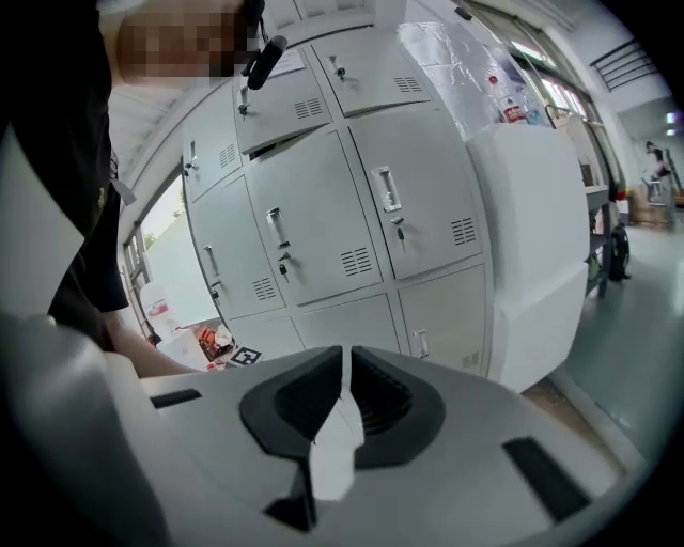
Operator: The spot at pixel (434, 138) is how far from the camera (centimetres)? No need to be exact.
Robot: approx. 31 centimetres
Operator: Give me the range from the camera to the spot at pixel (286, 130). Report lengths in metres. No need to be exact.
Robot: approx. 0.33 metres
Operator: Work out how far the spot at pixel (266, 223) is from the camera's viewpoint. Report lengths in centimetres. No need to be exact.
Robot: approx. 41 centimetres
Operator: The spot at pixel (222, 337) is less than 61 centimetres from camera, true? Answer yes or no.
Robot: no
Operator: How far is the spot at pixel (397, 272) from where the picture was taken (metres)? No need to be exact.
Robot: approx. 0.40 metres
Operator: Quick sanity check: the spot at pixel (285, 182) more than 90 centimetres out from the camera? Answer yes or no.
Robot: no
